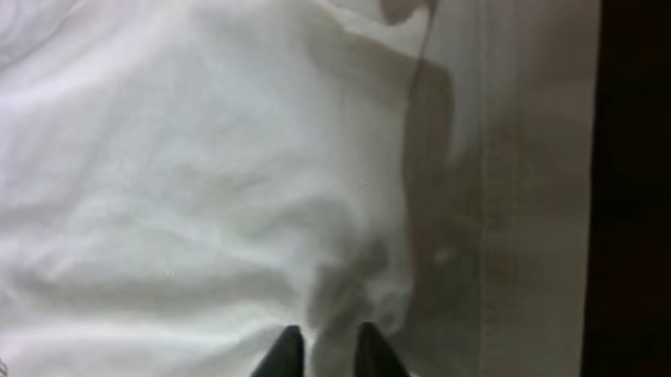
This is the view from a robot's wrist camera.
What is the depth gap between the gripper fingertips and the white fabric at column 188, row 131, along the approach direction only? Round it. 0.06 m
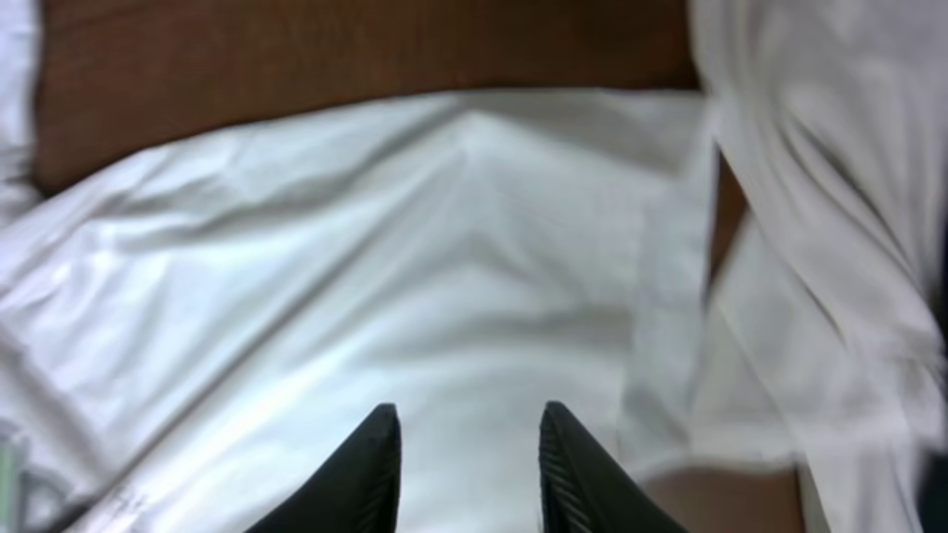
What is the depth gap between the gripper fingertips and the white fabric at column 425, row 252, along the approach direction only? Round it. 0.14 m
